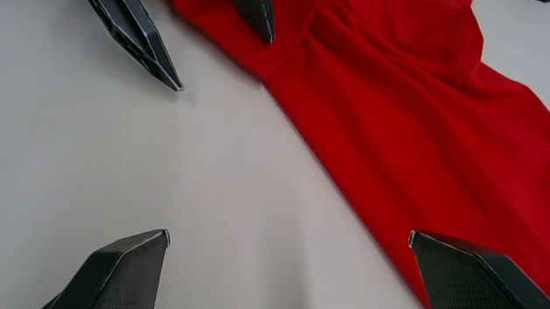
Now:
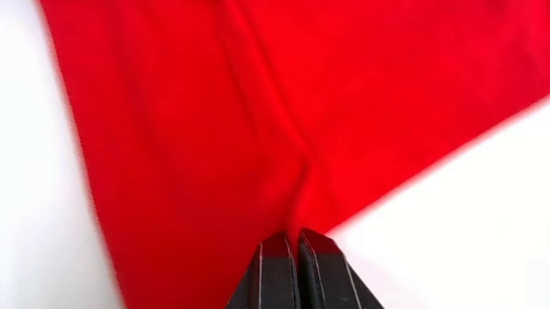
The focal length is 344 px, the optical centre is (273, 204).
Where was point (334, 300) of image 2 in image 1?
on the gripper
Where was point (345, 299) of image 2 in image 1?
on the gripper
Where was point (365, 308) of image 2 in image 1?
on the gripper
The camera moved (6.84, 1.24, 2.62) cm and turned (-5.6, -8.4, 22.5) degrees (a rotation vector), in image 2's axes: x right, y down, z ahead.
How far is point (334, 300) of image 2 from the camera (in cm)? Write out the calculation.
Match in image 1: it moves with the camera, so can't triangulate
Estimated depth ≈ 6.3 cm
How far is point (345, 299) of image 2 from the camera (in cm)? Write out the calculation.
Match in image 1: it moves with the camera, so can't triangulate
Estimated depth ≈ 6.4 cm
